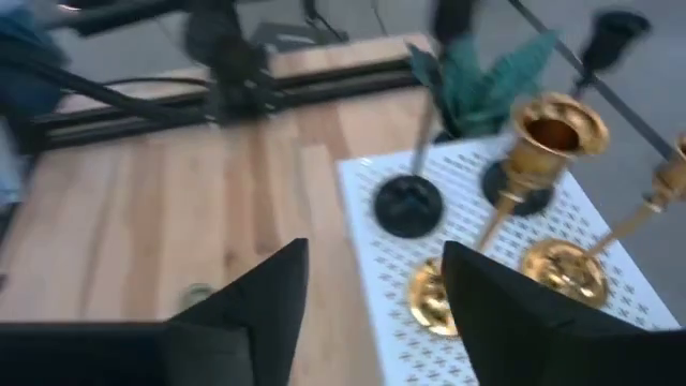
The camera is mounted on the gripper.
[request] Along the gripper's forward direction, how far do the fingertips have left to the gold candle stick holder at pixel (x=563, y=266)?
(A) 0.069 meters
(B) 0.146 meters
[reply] (B)
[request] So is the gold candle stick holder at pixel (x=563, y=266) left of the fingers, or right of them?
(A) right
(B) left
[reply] (A)
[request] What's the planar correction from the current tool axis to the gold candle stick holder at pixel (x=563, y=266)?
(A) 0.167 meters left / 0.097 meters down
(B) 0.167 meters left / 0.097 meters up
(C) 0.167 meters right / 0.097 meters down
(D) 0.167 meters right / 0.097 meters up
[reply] (C)
